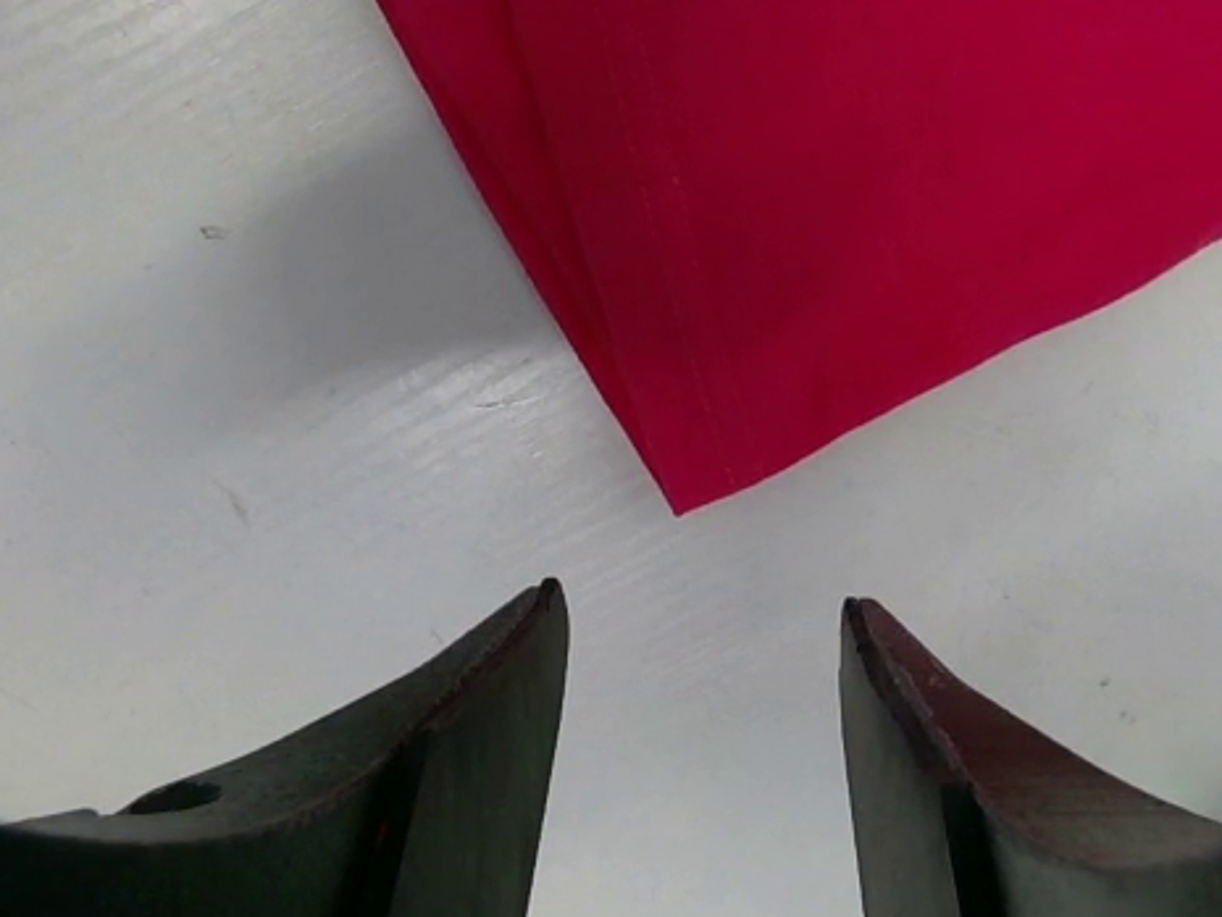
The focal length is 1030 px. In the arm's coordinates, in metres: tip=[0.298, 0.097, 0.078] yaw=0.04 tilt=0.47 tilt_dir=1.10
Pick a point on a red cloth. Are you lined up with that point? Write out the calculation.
Red cloth: pixel (813, 132)
Where the gripper would land: (635, 435)
Gap right in the picture: about 0.035 m
Gap up in the picture: about 0.057 m
Picture right, in the arm's axes = (cos(yaw), sin(yaw)) = (cos(0.04), sin(0.04)) = (0.999, 0.040)
Picture up, in the arm's axes = (-sin(yaw), cos(yaw)) = (-0.040, 0.999)
Move = gap right * picture right + gap up * picture up = 0.035 * (0.999, 0.040) + 0.057 * (-0.040, 0.999) = (0.033, 0.058) m
Goal = tip + move = (0.298, 0.097) + (0.033, 0.058) = (0.331, 0.155) m
Length of the move = sqrt(0.033^2 + 0.058^2) = 0.067 m
Lined up (within 0.02 m)? 0.067 >= 0.02, so no
